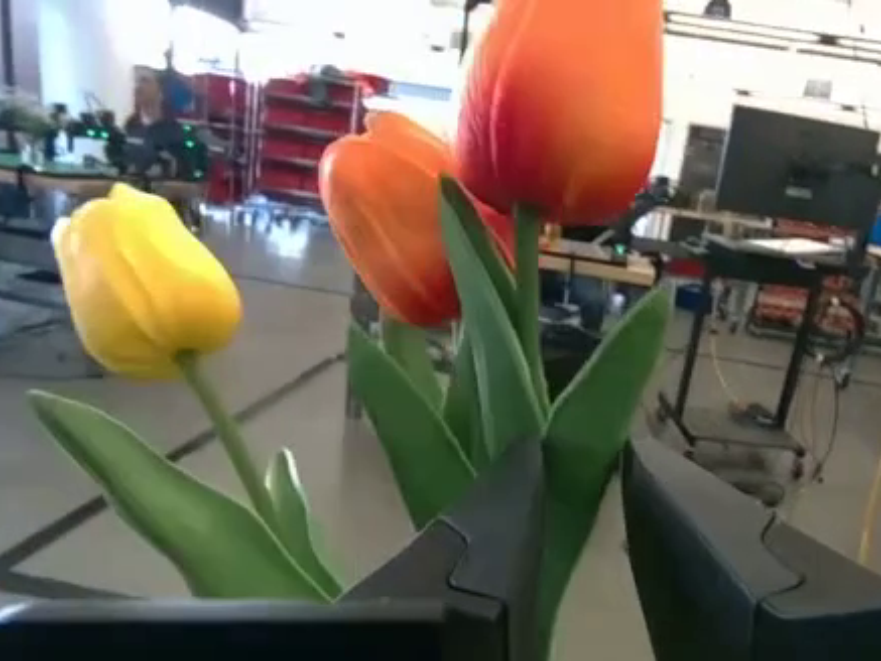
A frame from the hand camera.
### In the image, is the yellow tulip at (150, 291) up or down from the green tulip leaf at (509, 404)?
up

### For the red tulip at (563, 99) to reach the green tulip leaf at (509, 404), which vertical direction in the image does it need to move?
down

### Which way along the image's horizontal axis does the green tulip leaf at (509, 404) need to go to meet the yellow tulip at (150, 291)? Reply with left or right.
left

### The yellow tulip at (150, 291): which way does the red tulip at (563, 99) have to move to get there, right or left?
left

